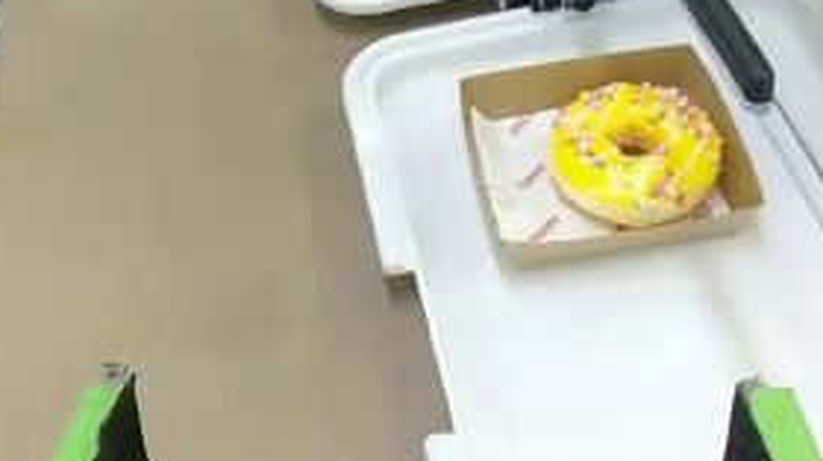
distance from the cardboard box at (530,89) to the donut at (633,148)?
A) 7.9cm
B) 3.6cm

A

Compute the depth of the cardboard box at (530,89) in camera coordinates.
A) 62.3cm
B) 222.8cm
C) 117.8cm
D) 32.9cm

A

Can you estimate how wide the donut at (633,148) actually is?
A) 4.4cm
B) 9.2cm

B

In this image, is the cardboard box at (530,89) narrower than 20cm?
A) No
B) Yes

B

What's the camera's distance to the donut at (633,148)?
A) 40.7cm
B) 80.4cm
C) 57.2cm
D) 29.0cm

C

